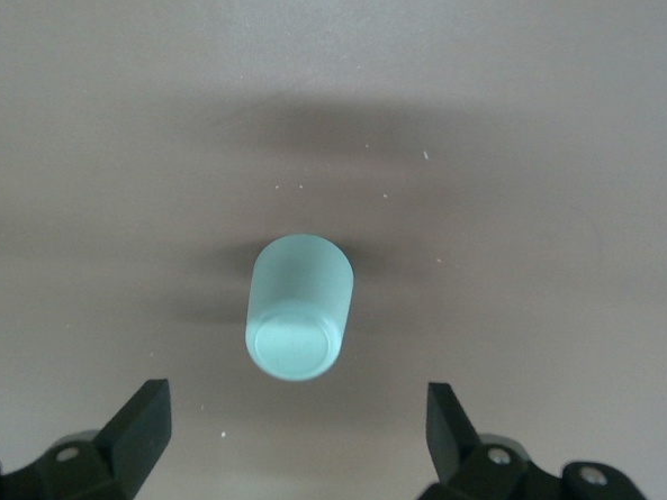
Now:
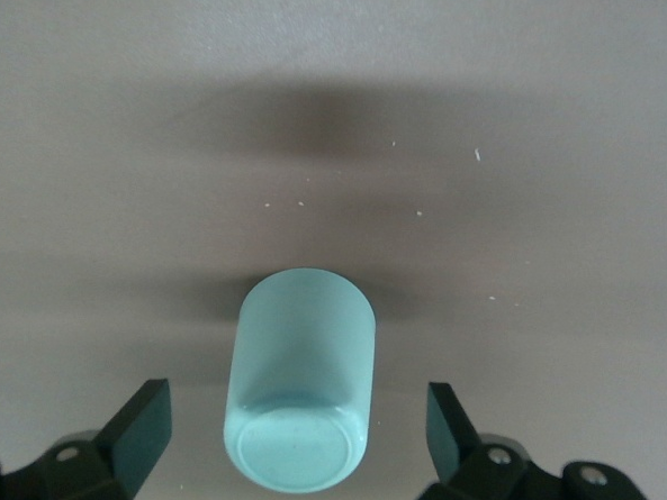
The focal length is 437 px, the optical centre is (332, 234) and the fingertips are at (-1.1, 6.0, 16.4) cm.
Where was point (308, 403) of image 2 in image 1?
[303, 313]
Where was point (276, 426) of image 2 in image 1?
[281, 327]
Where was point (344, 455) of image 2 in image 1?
[325, 350]
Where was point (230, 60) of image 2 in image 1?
[255, 85]
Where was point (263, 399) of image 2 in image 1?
[272, 312]
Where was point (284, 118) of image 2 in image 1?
[292, 126]
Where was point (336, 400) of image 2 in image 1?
[322, 313]
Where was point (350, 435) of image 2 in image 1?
[330, 338]
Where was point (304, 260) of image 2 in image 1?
[303, 228]
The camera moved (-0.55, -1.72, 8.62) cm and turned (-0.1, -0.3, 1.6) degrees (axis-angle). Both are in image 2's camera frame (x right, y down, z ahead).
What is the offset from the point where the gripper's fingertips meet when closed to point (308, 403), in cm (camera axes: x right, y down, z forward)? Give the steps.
Same point in image 1: (303, 313)
Lens distortion: small
Corrected for the turn = (303, 313) rotated by (0.1, 0.3, -1.6) degrees = (308, 313)
Shift in y = 313 - 403 = -90 px
Pixels from centre = 313 - 234 = 79 px
Depth = (focal length * move down - pixels from centre * move ahead) / shift = (437 * (-1.72) - 79 * 8.62) / (-90) = (-751.64 - 680.98) / (-90) = -1432.62 / (-90) = 15.9 cm
Right of the camera = (x - centre x) * depth / focal length = (308 - 332) * 15.9 / 437 = -0.9 cm
Down from the camera = (y - centre y) * depth / focal length = (403 - 234) * 15.9 / 437 = 6.1 cm
Offset = (right, down, depth) - fingertips = (-0.9, 6.1, 15.9) - (-1.1, 6.0, 16.4) = (0.2, 0.1, -0.5) cm
Would closing now pinch that exact spot? yes
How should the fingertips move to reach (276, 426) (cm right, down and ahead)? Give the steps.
Same point in image 1: (281, 327)
Lens distortion: small
Corrected for the turn = (281, 327) rotated by (0.1, 0.3, -1.6) degrees = (286, 328)
Shift in y = 328 - 426 = -98 px
Pixels from centre = 328 - 234 = 94 px
Depth = (focal length * move down - pixels from centre * move ahead) / shift = (437 * (-1.72) - 94 * 8.62) / (-98) = (-751.64 - 810.28) / (-98) = -1561.92 / (-98) = 15.9 cm
Right of the camera = (x - centre x) * depth / focal length = (276 - 332) * 15.9 / 437 = -2.0 cm
Down from the camera = (y - centre y) * depth / focal length = (426 - 234) * 15.9 / 437 = 7.0 cm
Offset = (right, down, depth) - fingertips = (-2.0, 7.0, 15.9) - (-1.1, 6.0, 16.4) = (-0.9, 1.0, -0.5) cm
Would closing now pinch that exact spot? maybe
